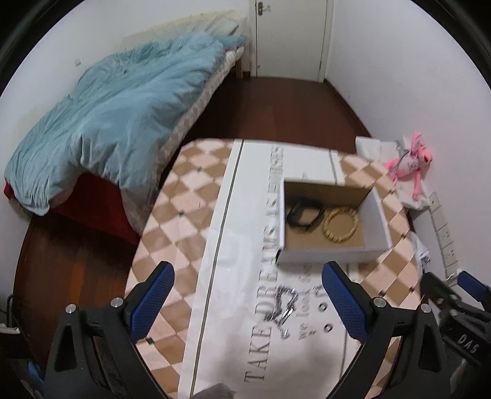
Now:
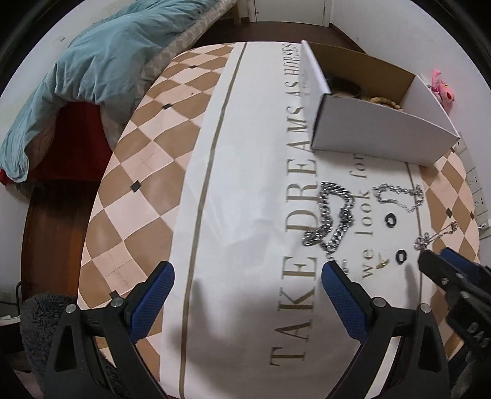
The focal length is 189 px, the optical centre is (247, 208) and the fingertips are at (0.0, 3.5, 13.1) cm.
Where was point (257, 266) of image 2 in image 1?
[238, 330]
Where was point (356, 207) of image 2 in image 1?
[299, 300]
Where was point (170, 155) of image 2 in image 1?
[187, 258]
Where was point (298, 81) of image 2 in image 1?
[276, 203]
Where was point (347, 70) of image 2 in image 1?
[313, 193]
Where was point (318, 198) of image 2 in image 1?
[275, 296]
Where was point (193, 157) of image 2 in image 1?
[203, 263]
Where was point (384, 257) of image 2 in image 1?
[314, 328]
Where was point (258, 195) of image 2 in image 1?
[241, 292]
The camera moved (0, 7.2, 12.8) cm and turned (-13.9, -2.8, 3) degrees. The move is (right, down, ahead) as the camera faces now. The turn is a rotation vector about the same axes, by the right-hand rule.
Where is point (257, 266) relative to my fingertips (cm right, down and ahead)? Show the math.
In image 1: (238, 330)
Lens distortion: too large to triangulate
Depth by eye ≈ 14.2 cm
Right of the camera ≈ 0.8 cm
Down from the camera ≈ 4.5 cm
From the fingertips = (right, down, depth) - fingertips = (0.8, 4.5, 14.2) - (0.0, 3.5, 13.1) = (0.8, 1.0, 1.1) cm
Would the fingertips close on that exact spot? maybe
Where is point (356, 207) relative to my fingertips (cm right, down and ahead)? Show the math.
In image 1: (299, 300)
Lens distortion: too large to triangulate
Depth by eye ≈ 15.0 cm
Right of the camera ≈ 9.9 cm
Down from the camera ≈ -0.1 cm
From the fingertips = (right, down, depth) - fingertips = (9.9, -0.1, 15.0) - (0.0, 3.5, 13.1) = (9.9, -3.6, 1.9) cm
Would the fingertips close on that exact spot? no
